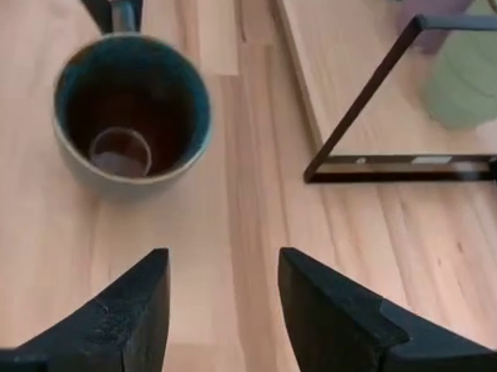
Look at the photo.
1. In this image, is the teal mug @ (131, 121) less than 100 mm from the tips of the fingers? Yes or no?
No.
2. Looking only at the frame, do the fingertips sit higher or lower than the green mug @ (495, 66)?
Lower.
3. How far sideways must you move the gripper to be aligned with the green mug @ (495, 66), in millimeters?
213 mm right.
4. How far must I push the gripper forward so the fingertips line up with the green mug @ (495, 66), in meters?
0.213 m.
